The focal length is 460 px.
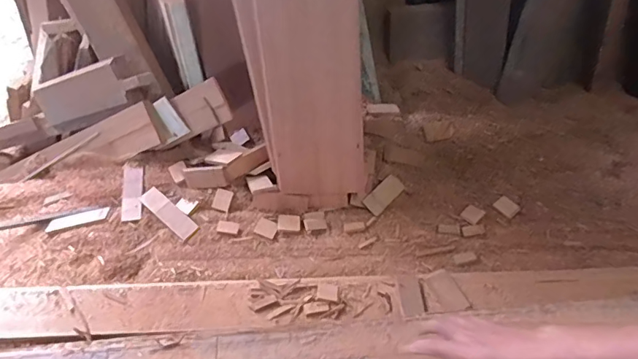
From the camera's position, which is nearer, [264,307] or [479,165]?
[264,307]

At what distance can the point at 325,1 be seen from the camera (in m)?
0.823

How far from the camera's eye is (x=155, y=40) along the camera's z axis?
1263 mm

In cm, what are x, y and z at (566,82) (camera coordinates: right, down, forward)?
(74.2, -29.2, 139.1)

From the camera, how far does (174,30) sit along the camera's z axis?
3.563 ft

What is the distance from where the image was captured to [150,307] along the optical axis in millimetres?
891

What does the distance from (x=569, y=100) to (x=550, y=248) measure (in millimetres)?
537

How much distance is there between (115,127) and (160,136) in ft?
0.368

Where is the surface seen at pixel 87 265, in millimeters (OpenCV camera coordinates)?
(-503, 186, 1009)

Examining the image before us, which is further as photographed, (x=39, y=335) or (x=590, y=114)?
(x=590, y=114)

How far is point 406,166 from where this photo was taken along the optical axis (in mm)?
1143

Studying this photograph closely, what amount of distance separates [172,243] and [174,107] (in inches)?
12.34

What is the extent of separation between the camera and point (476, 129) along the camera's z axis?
1.232 m

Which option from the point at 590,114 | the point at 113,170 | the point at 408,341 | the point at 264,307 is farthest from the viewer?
the point at 590,114

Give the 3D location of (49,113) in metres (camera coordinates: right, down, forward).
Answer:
(-0.705, -0.173, 1.214)

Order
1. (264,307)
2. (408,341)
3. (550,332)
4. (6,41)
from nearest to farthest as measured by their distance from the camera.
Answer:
(550,332), (408,341), (264,307), (6,41)

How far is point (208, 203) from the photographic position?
1086 mm

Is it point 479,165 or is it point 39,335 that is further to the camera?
point 479,165

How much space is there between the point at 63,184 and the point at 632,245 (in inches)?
53.52

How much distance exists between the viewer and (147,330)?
34.12 inches

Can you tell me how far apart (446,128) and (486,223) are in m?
0.294

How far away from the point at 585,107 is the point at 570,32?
0.217m

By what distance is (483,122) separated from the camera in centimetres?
124.4
